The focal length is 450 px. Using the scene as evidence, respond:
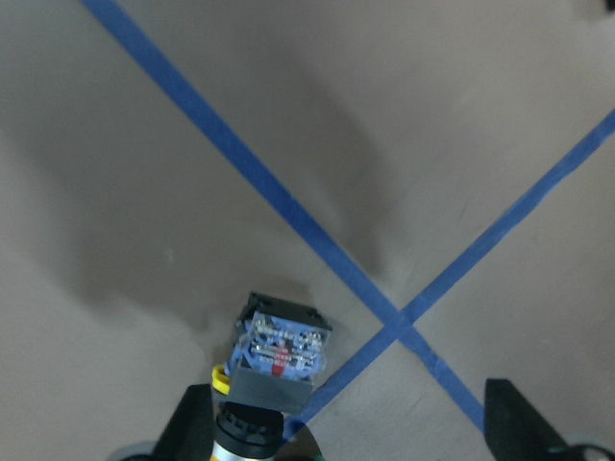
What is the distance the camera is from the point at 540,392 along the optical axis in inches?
9.19

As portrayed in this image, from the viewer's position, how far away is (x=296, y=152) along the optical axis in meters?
0.18

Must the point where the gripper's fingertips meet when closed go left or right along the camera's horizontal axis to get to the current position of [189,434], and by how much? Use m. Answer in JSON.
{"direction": "left", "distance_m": 0.045}

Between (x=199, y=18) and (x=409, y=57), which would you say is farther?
(x=409, y=57)

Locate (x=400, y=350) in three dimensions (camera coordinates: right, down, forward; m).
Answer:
(0.042, 0.055, 0.209)

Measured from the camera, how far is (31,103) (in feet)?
0.51

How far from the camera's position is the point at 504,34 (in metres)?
0.19

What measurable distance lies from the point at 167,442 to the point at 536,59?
0.21 metres

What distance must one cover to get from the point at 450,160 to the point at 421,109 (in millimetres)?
26

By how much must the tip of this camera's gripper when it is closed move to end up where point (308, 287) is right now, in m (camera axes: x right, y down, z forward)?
(-0.013, -0.034, 0.032)

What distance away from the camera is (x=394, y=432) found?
0.22 metres

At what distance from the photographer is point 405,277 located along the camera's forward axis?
7.97 inches

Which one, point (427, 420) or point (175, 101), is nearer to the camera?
point (175, 101)

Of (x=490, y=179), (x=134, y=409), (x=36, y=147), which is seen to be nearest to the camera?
(x=36, y=147)

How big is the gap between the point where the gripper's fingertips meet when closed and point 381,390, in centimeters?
5.7

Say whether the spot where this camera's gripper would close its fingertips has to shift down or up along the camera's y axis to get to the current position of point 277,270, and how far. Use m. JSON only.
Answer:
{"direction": "up", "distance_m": 0.041}

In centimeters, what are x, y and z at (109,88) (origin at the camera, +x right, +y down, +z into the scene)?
(-7.2, -5.1, 16.0)

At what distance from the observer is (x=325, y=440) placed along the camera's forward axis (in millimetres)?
208

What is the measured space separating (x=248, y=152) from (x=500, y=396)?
0.12 metres

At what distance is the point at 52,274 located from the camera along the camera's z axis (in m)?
0.17

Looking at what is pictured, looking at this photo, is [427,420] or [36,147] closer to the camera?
[36,147]

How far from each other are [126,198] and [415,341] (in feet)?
0.46

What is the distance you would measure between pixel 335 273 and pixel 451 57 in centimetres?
10.4

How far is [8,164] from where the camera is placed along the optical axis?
0.512ft

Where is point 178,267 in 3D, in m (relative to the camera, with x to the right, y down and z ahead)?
(-0.052, 0.014, 0.177)

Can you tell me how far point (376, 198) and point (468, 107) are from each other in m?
0.06

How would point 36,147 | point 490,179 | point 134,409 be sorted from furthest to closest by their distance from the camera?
1. point 490,179
2. point 134,409
3. point 36,147
